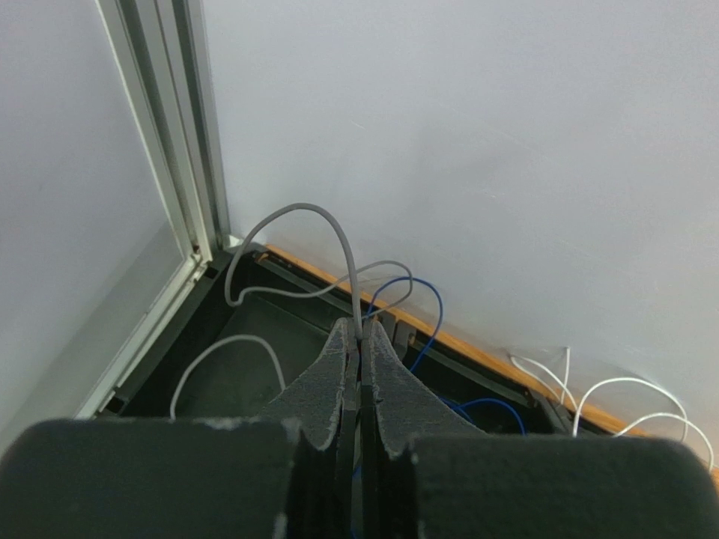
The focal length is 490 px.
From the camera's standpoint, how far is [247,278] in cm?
35.6

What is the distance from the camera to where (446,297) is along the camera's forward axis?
0.35 m

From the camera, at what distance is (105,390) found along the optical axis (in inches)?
14.02

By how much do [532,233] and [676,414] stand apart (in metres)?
0.20

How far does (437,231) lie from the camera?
0.29 m

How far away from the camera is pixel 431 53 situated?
0.19 metres

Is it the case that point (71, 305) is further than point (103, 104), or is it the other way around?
point (71, 305)

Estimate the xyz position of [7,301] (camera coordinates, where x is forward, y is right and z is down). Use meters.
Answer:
(0.238, -0.173, 0.016)

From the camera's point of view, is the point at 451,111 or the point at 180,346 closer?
the point at 451,111

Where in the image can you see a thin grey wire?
(302, 206)

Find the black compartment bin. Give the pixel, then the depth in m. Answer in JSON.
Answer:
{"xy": [237, 393], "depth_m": 0.346}

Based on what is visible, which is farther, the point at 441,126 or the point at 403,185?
the point at 403,185

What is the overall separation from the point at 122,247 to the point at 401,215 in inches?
7.18

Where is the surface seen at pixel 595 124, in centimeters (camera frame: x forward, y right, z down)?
(18.4, 9.0, -5.5)

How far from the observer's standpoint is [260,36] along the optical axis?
8.68 inches

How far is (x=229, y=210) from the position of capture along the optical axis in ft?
1.25

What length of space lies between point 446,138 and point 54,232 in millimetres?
202

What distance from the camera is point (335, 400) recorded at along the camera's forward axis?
86 mm

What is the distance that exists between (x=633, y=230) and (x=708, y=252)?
3.1cm
